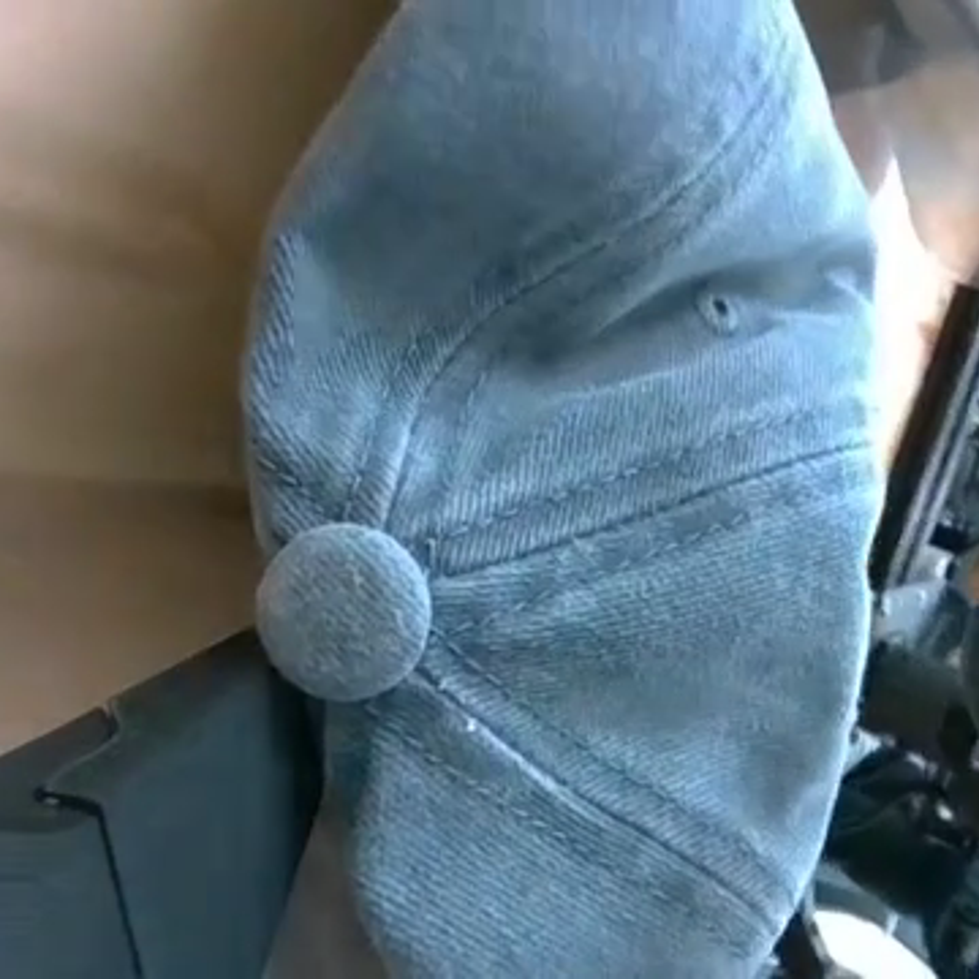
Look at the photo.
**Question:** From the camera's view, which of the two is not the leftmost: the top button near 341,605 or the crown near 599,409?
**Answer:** The crown.

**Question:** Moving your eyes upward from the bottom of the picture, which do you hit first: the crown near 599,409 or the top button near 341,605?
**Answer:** The top button.

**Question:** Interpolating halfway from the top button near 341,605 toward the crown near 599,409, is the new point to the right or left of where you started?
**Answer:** Right.

